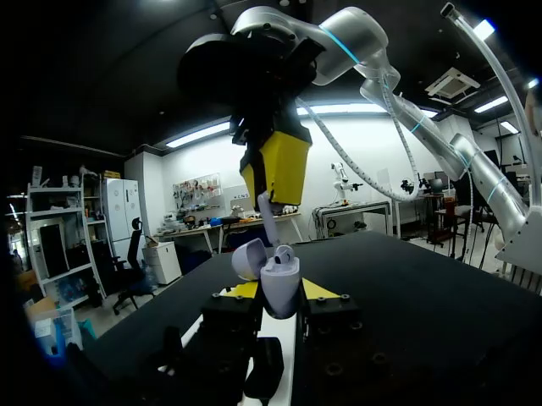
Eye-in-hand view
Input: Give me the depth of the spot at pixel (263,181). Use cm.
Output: Looks like 12.0 cm.
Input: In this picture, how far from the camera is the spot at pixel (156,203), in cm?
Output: It's about 301.5 cm away.
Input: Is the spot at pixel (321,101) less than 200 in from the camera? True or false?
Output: true
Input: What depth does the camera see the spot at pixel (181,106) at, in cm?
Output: Its depth is about 273.9 cm.
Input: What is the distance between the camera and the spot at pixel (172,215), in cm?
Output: Depth: 311.4 cm.
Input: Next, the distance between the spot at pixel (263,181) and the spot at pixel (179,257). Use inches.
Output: Roughly 125.5 in in a straight line.
